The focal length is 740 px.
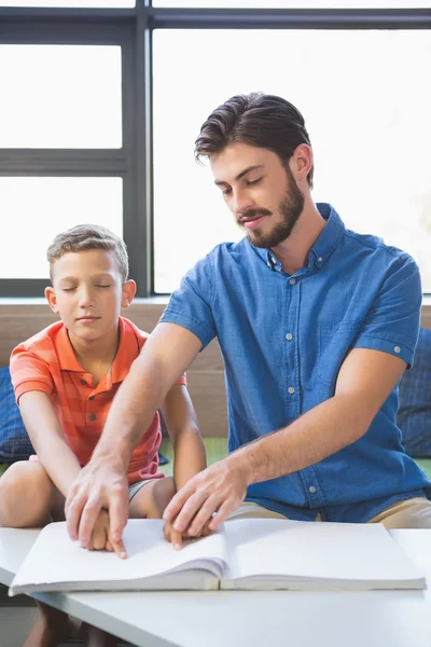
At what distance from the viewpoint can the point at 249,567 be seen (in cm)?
90

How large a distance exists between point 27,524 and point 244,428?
55cm

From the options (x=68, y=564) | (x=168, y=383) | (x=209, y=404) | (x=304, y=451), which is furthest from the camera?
(x=209, y=404)

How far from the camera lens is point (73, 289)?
1610 mm

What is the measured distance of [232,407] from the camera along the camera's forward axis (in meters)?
1.61

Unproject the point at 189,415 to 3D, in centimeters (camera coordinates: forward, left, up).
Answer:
(147, 5, -18)

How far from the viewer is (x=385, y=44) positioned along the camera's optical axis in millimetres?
3037

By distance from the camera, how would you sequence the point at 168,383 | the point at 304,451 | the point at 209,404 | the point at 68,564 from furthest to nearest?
1. the point at 209,404
2. the point at 168,383
3. the point at 304,451
4. the point at 68,564

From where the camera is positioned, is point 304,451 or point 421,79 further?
point 421,79

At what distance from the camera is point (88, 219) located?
310 cm

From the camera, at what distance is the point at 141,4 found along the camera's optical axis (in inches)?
114

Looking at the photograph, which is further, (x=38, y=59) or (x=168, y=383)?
(x=38, y=59)

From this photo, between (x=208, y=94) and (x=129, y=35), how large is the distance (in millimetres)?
399

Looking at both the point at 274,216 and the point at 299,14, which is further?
the point at 299,14

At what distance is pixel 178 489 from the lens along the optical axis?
4.38ft

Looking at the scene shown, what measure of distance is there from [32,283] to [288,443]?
210 centimetres

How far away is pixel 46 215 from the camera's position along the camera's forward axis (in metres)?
3.11

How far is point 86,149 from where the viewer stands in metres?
3.02

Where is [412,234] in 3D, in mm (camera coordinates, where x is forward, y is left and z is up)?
(3094, -824, 372)

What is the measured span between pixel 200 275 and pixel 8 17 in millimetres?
1961

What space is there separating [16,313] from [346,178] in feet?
4.69

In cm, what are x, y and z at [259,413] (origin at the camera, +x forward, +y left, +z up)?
(151, -9, -18)

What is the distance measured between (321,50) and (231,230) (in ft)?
2.71
